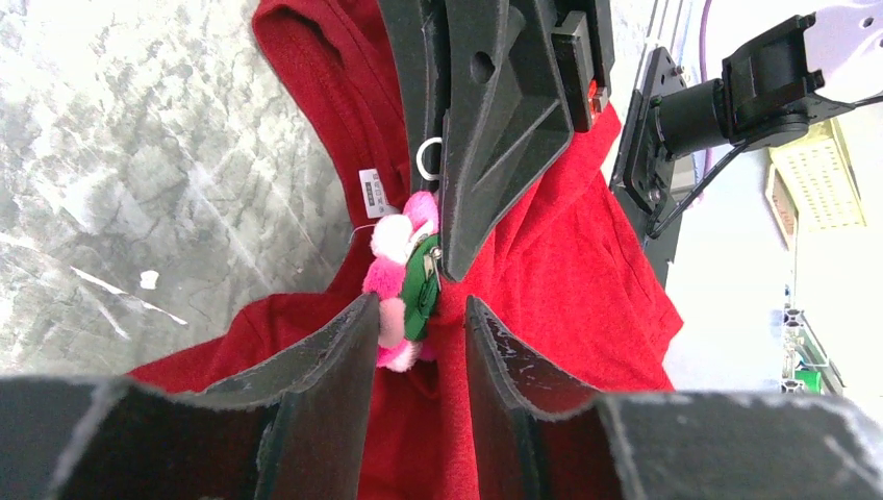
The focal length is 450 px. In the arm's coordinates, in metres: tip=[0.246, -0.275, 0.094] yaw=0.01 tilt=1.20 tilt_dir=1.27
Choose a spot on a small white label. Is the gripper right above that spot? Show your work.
Small white label: at (372, 203)
Spot straight below the gripper: (405, 307)
Gap right in the picture ~ 0.020 m (as if seen from straight overhead; perspective puts the point's pixel left of the landing spot)
Gap up in the picture ~ 0.058 m
Picture right, in the arm's axes = (cos(yaw), sin(yaw)) = (cos(0.01), sin(0.01)) = (1.000, 0.010)
Picture up, in the arm's axes = (-sin(yaw), cos(yaw)) = (-0.010, 1.000)
Move = gap right * picture right + gap up * picture up = 0.020 * (1.000, 0.010) + 0.058 * (-0.010, 1.000) = (0.019, 0.058) m
Target = tip + move = (0.246, -0.275) + (0.019, 0.058) = (0.265, -0.217) m
Distance to move = sqrt(0.019**2 + 0.058**2) = 0.061 m
Lined up (within 0.02 m)? 0.061 >= 0.02, so no
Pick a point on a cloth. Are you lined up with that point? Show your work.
Cloth: at (559, 276)
Spot straight below the gripper: (405, 307)
Gap right in the picture ~ 0.182 m
Gap up in the picture ~ 0.038 m
Picture right, in the arm's axes = (cos(yaw), sin(yaw)) = (cos(0.01), sin(0.01)) = (1.000, 0.010)
Picture up, in the arm's axes = (-sin(yaw), cos(yaw)) = (-0.010, 1.000)
Move = gap right * picture right + gap up * picture up = 0.182 * (1.000, 0.010) + 0.038 * (-0.010, 1.000) = (0.182, 0.040) m
Target = tip + move = (0.246, -0.275) + (0.182, 0.040) = (0.428, -0.235) m
Distance to move = sqrt(0.182**2 + 0.040**2) = 0.186 m
Lined up (within 0.02 m)? 0.186 >= 0.02, so no
